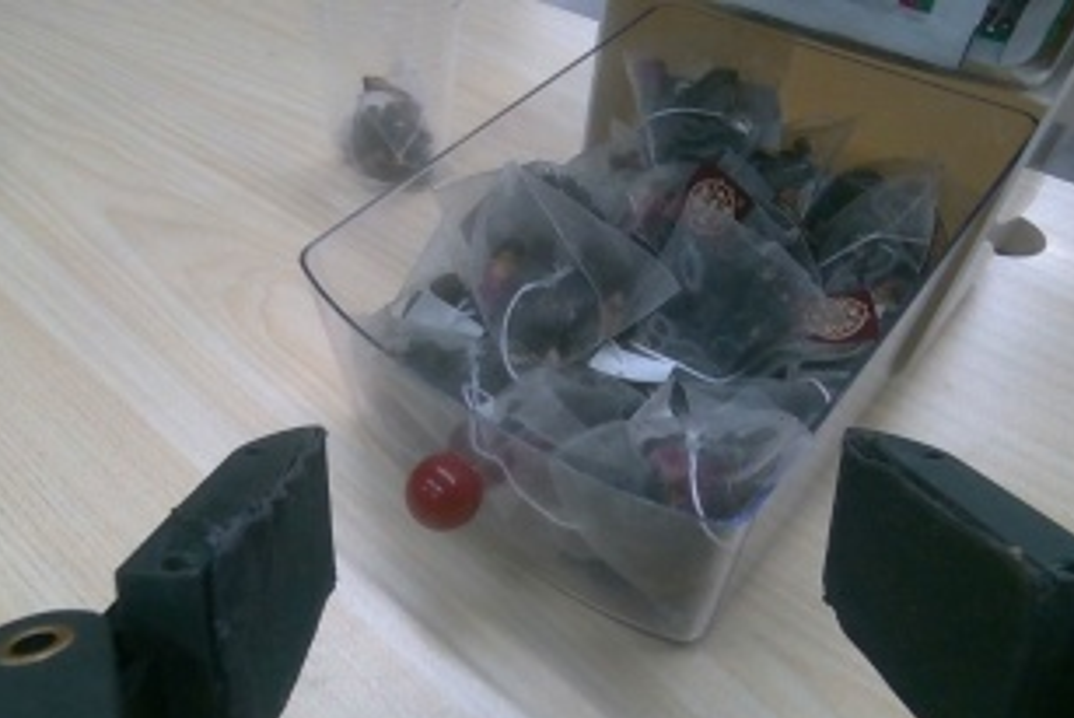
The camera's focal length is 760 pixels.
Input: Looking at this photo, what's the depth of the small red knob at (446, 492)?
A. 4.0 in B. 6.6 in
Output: B
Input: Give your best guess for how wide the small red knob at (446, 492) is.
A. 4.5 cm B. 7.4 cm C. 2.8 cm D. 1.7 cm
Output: D
